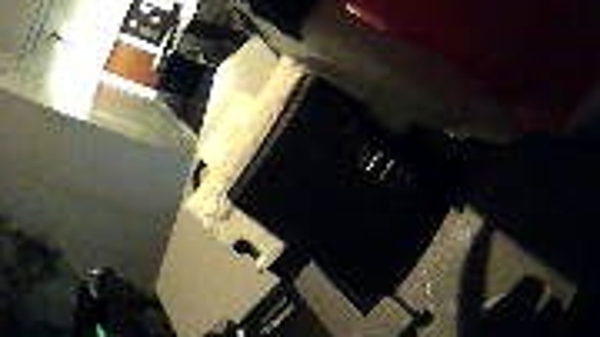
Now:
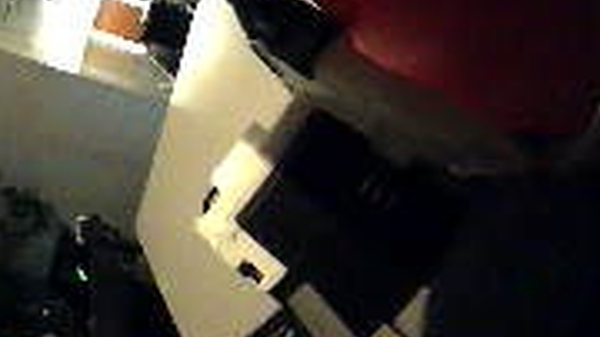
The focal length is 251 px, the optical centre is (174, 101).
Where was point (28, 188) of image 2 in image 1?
[36, 233]
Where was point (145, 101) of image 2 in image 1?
[158, 151]
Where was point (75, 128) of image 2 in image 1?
[87, 175]
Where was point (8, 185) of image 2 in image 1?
[16, 228]
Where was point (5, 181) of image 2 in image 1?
[13, 224]
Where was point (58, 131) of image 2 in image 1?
[70, 178]
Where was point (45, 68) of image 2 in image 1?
[60, 115]
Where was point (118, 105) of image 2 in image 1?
[131, 154]
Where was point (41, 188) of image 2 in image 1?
[50, 235]
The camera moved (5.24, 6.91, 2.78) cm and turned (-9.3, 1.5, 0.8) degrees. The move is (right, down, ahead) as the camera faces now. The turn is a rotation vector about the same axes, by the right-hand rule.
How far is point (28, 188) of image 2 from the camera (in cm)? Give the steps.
Match in image 1: (36, 233)
Lens distortion: too large to triangulate
Depth by eye: about 174.8 cm
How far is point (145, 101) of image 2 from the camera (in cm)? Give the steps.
Match in image 1: (158, 151)
Lens distortion: small
Corrected for the turn = (158, 151) rotated by (9.3, -1.5, -0.8) degrees = (152, 110)
Shift in y = 110 - 101 = 9 px, too small to triangulate
Depth by eye: about 184.7 cm
